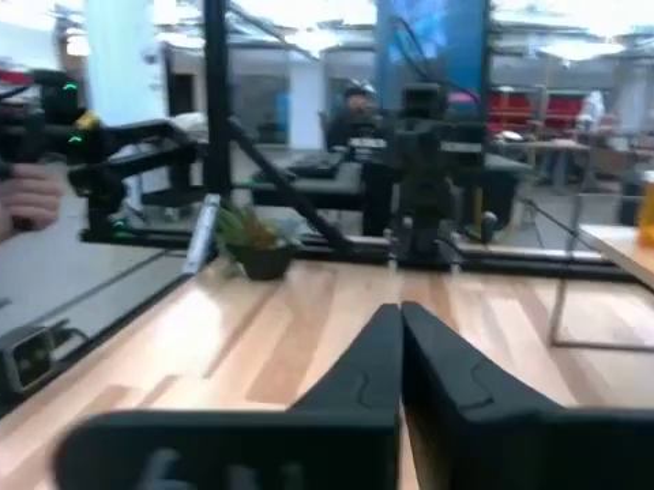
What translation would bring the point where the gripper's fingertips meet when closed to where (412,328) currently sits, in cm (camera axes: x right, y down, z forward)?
(-0.1, -0.2, -2.1)

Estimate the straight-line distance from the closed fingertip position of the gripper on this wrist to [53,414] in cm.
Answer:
39.5

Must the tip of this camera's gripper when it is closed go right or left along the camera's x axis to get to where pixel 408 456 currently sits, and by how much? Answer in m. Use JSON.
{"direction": "right", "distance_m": 0.046}

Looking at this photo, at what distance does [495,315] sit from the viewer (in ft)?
1.913

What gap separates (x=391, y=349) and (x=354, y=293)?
57.4cm

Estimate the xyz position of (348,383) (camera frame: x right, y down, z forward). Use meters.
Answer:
(0.003, 0.021, 0.066)

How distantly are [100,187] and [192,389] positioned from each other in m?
0.551

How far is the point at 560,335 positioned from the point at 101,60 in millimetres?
2666

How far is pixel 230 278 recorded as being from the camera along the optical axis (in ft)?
2.296

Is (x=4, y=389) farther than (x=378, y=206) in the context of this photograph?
No

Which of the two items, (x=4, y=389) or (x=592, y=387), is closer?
(x=4, y=389)

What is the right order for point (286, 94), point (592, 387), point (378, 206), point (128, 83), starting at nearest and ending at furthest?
point (592, 387) < point (378, 206) < point (128, 83) < point (286, 94)

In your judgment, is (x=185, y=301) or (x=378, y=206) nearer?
(x=185, y=301)

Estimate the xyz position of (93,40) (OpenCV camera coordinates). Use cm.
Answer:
(-122.8, -108.1, 239.8)

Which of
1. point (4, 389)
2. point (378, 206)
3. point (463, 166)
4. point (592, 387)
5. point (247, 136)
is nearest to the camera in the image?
point (4, 389)

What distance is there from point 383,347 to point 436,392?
0.014 meters

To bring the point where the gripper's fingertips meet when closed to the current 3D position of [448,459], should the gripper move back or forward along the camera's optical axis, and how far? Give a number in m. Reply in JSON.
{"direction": "back", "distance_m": 0.046}

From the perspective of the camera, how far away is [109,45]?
96.10 inches

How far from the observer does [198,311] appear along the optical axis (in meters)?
0.586

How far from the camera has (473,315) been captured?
587 mm

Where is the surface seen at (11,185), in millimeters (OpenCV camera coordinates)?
(-330, -62, 481)

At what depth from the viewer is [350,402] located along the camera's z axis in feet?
0.197

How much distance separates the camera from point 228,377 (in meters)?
0.442

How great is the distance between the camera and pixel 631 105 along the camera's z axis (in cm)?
327.9

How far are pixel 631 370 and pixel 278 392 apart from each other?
378 millimetres

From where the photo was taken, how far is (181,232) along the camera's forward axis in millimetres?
871

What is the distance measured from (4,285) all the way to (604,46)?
4287mm
